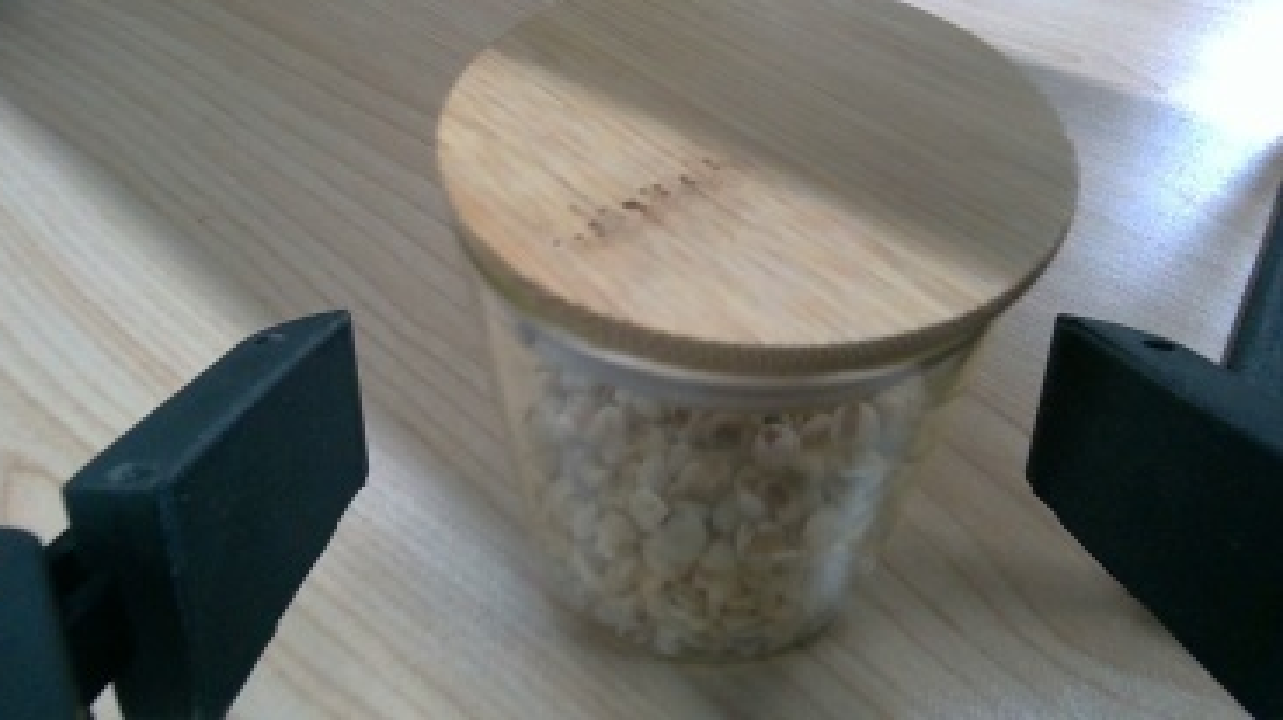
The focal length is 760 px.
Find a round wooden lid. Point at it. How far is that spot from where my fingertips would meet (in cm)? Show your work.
Where the fingertips would meet: pixel (687, 345), depth ~ 11.2 cm
Round wooden lid: pixel (759, 168), depth ~ 7.6 cm
Ahead = object depth - fingertip depth = 7.6 - 11.2 = -3.6 cm
Right of the fingertips ~ 0.4 cm
Down from the fingertips ~ -2.0 cm
Straight-line distance = sqrt(ahead**2 + right**2 + down**2) = sqrt((-3.6)**2 + 0.4**2 + (-2.0)**2) = 4.1 cm
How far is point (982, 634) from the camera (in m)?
0.12
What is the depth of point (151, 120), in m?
0.23
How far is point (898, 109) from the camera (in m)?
0.08
